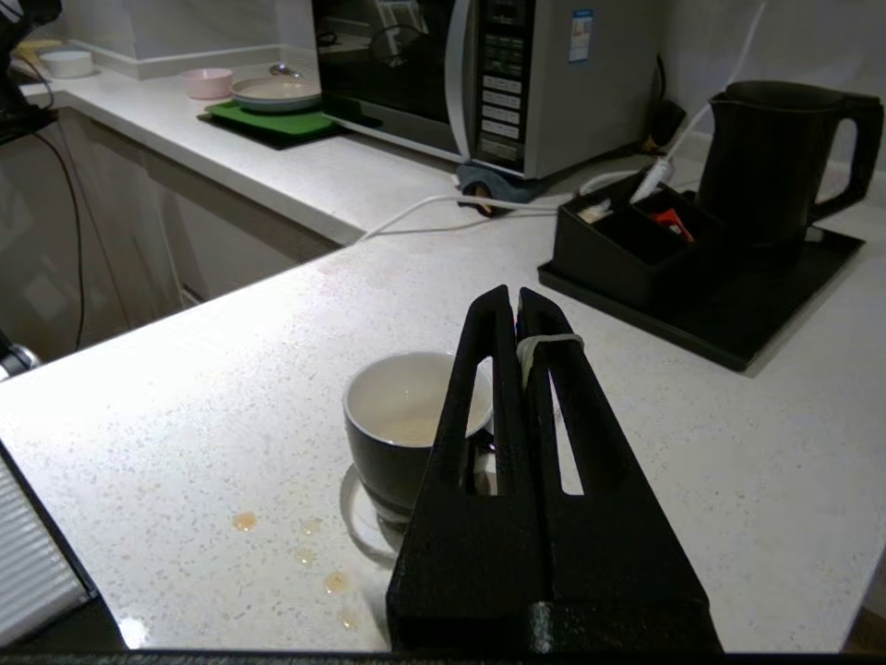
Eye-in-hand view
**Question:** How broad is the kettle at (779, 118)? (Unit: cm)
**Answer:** About 17.8 centimetres

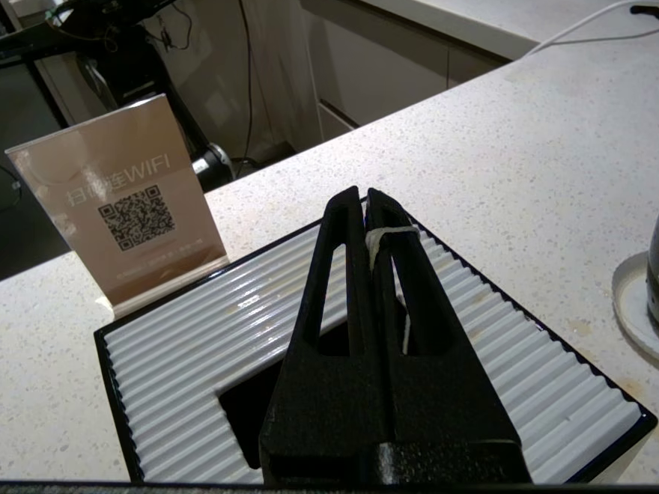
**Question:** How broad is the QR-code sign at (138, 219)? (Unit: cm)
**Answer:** About 4.4 centimetres

